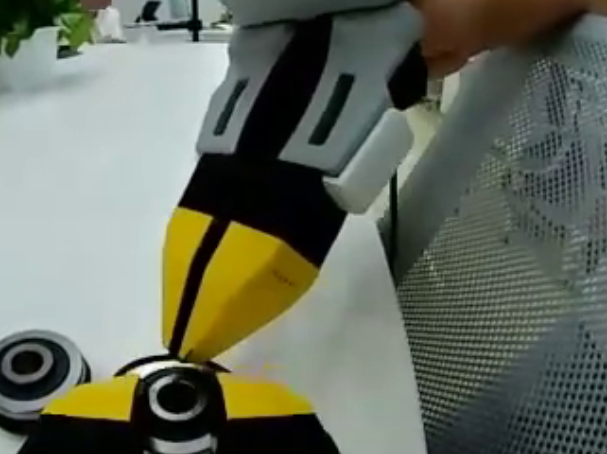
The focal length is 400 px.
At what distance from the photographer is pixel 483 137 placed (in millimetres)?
243

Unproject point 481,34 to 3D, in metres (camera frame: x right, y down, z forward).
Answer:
(0.095, -0.089, 0.170)

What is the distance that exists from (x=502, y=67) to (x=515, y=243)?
121 millimetres

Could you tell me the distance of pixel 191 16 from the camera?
1.844 metres

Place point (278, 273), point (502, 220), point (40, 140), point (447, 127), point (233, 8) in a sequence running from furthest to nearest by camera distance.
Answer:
1. point (40, 140)
2. point (447, 127)
3. point (502, 220)
4. point (233, 8)
5. point (278, 273)

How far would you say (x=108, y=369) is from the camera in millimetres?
141

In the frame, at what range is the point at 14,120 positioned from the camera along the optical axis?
1.414ft

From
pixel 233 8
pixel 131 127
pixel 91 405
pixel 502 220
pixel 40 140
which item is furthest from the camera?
pixel 131 127

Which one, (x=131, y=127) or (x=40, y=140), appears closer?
(x=40, y=140)

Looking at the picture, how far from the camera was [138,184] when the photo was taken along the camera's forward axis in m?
0.295

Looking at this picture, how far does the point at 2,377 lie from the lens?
0.339 feet

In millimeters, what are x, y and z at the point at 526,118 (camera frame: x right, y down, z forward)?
(143, -61, 214)

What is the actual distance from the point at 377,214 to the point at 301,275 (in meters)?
0.192

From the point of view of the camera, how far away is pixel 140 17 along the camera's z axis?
1741 mm

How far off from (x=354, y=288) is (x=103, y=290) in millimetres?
133

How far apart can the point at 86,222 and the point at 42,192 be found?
71 millimetres

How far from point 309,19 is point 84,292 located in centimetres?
16.4

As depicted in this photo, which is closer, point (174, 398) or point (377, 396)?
point (174, 398)

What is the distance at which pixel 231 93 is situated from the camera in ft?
0.483

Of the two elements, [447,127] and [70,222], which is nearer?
[70,222]

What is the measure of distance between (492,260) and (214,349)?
159 mm

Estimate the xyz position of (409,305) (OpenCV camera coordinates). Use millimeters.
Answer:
(66, 47, 236)

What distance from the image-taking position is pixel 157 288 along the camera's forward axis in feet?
0.632
